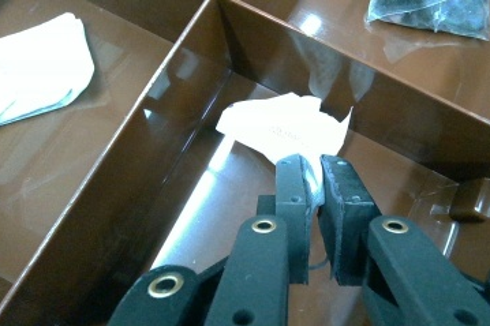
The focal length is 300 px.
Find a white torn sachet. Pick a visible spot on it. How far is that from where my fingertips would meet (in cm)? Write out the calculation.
Where the fingertips would meet: at (312, 180), depth ≈ 11.2 cm
White torn sachet: at (45, 64), depth ≈ 12.7 cm
Ahead = object depth - fingertip depth = 12.7 - 11.2 = 1.5 cm
Right of the fingertips ≈ -11.4 cm
Down from the fingertips ≈ -4.9 cm
Total distance = sqrt(ahead^2 + right^2 + down^2) = sqrt(1.5^2 + (-11.4)^2 + (-4.9)^2) = 12.5 cm
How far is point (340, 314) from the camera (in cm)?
11.8
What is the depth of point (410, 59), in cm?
14.4
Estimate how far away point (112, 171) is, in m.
0.088
